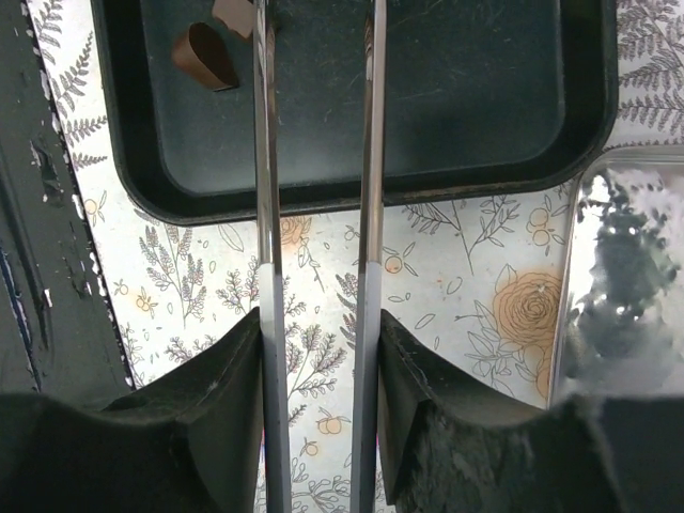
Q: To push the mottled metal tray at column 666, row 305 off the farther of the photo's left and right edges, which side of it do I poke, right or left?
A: Right
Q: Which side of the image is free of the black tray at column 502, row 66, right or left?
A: Left
